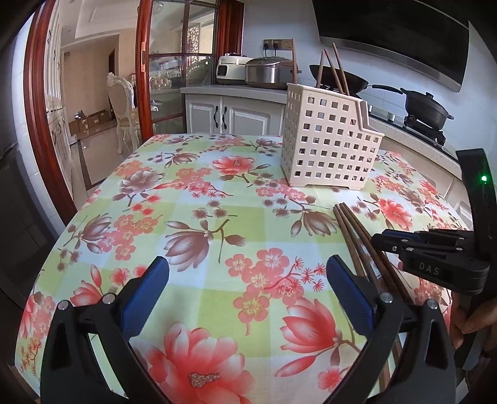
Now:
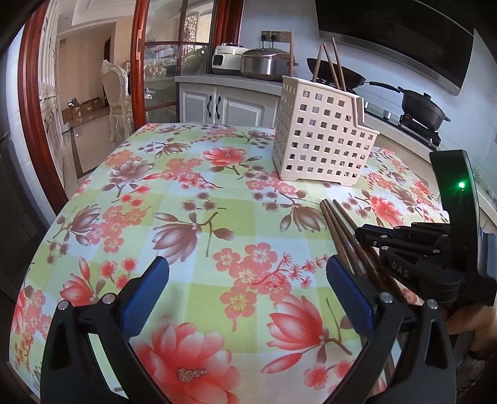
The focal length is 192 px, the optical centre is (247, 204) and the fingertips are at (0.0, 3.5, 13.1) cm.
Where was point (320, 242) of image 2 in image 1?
[331, 246]
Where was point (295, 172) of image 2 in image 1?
[303, 178]
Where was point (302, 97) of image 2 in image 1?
[307, 103]
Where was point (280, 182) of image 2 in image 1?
[289, 188]
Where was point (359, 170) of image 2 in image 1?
[367, 174]
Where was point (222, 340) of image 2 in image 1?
[235, 344]
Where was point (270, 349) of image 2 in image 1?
[284, 352]
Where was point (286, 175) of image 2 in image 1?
[295, 181]
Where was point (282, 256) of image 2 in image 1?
[294, 261]
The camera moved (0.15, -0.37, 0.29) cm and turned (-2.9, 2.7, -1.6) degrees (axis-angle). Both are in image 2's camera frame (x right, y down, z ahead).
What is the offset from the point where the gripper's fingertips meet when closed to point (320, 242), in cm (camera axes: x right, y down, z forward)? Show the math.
In image 1: (331, 246)
Lens distortion: small
Corrected for the turn = (331, 246) rotated by (2.9, -2.7, 1.6) degrees = (319, 237)
Parallax in y = 237 - 242 = -5 px, too small to triangulate
Depth by eye ≈ 20.0 cm
Right of the camera ≈ 8.1 cm
Down from the camera ≈ 4.2 cm
From the fingertips = (right, down, depth) - fingertips = (8.1, 4.2, 20.0) - (0.0, 3.5, 13.1) = (8.1, 0.7, 6.9) cm
Between the fingers? no
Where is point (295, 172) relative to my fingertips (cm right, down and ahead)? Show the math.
In image 1: (303, 178)
Lens distortion: small
Corrected for the turn = (303, 178) rotated by (2.9, -2.7, 1.6) degrees = (295, 170)
Parallax in y = 170 - 172 = -2 px, too small to triangulate
Depth by eye ≈ 27.7 cm
Right of the camera = (x - centre x) × depth / focal length = (295 - 247) × 27.7 / 192 = 6.9 cm
Down from the camera = (y - centre y) × depth / focal length = (172 - 204) × 27.7 / 192 = -4.6 cm
From the fingertips = (right, down, depth) - fingertips = (6.9, -4.6, 27.7) - (0.0, 3.5, 13.1) = (6.9, -8.1, 14.6) cm
Between the fingers? no
